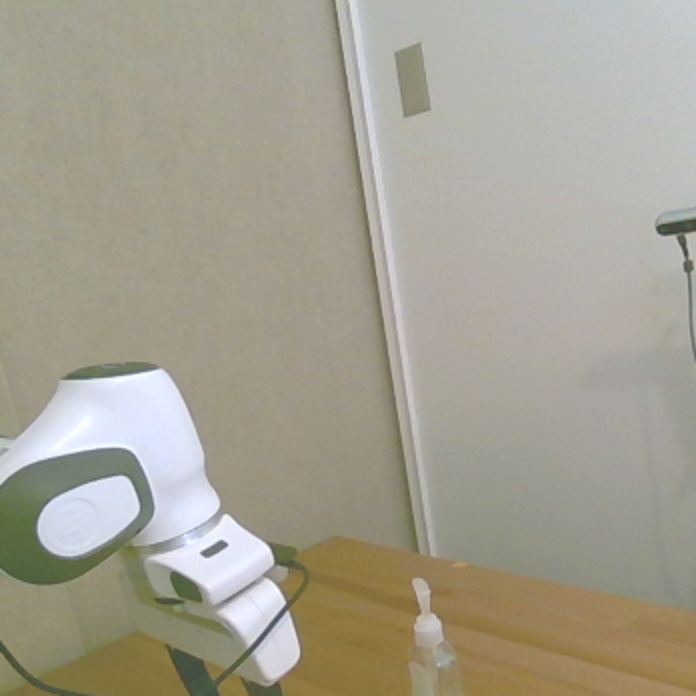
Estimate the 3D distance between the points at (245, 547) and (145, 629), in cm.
17.7
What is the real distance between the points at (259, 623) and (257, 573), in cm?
3.7
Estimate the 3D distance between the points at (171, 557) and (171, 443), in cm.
8.7
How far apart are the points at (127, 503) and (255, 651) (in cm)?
14.5
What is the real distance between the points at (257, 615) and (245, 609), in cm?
1.0
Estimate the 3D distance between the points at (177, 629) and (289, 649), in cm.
12.0
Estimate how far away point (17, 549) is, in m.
0.506
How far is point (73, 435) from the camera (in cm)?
54.1
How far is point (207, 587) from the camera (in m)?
0.577
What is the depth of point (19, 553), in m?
0.507
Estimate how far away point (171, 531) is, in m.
0.599
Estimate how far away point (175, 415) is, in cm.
59.2
